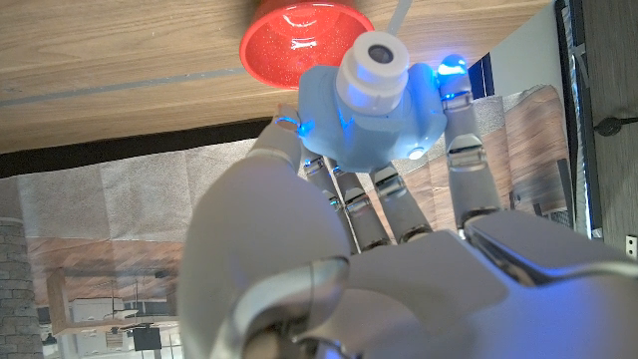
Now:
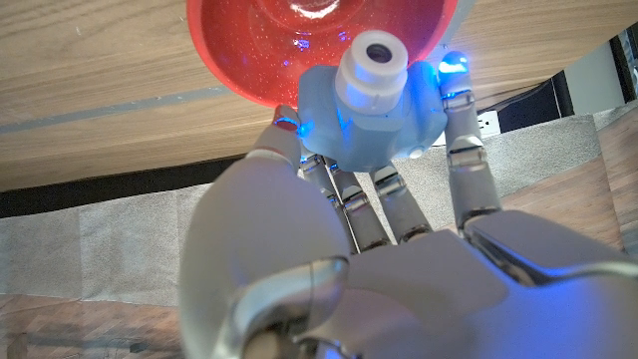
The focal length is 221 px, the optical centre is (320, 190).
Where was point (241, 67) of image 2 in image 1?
[258, 62]
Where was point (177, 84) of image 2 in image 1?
[204, 66]
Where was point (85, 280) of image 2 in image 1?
[111, 224]
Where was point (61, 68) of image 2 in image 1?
[129, 54]
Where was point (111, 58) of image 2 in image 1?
[166, 49]
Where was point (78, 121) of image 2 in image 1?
[120, 90]
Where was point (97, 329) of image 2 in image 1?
[125, 262]
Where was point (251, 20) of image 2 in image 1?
[264, 33]
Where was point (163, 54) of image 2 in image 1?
[201, 47]
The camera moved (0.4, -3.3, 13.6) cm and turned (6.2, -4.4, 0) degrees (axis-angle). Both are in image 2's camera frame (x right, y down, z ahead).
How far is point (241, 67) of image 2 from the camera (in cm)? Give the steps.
Same point in image 1: (258, 62)
Lens distortion: small, but non-square pixels can throw off triangulation
Estimated depth ≈ 17.5 cm
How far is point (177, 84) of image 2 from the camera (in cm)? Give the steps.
Same point in image 1: (204, 66)
Lens distortion: small, but non-square pixels can throw off triangulation
Estimated depth ≈ 25.2 cm
